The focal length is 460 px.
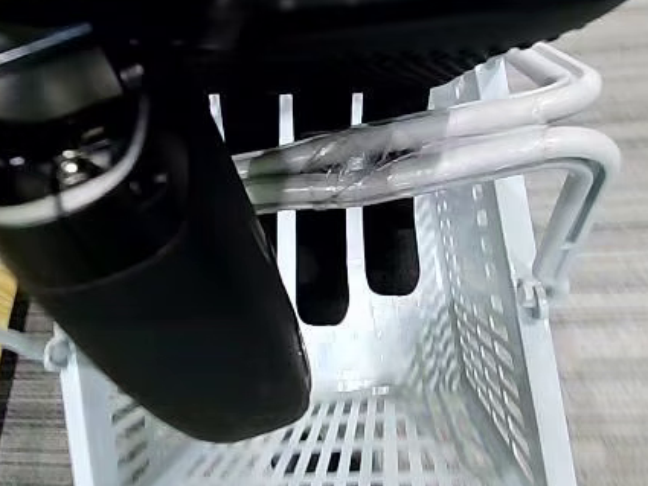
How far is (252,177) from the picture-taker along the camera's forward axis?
0.100 metres

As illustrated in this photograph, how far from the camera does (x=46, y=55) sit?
5.2 centimetres

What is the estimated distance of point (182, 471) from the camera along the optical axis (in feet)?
1.078

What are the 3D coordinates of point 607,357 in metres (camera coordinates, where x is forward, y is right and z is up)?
(0.627, 0.362, -0.147)

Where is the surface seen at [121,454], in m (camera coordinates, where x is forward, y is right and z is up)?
(0.297, -0.135, -0.141)

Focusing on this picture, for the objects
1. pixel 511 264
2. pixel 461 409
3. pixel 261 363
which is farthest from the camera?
pixel 461 409

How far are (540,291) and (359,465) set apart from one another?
0.189 m

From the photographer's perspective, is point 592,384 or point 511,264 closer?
point 511,264

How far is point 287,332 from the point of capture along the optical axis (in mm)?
83

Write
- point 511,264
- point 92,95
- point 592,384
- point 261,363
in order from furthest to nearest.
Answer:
point 592,384 → point 511,264 → point 261,363 → point 92,95

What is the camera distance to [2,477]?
2.048ft

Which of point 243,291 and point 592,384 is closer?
point 243,291

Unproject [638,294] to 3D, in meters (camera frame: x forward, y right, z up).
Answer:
(0.655, 0.418, -0.069)

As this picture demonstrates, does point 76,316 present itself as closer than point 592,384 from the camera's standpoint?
Yes

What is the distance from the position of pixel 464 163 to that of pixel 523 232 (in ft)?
0.593

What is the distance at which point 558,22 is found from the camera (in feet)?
0.196

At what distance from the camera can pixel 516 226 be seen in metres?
0.267

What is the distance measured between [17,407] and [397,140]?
0.782 metres

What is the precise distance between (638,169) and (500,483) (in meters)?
0.613

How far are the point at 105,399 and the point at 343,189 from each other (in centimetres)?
25.9

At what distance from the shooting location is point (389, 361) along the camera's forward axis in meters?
0.505

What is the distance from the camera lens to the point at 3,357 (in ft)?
2.134
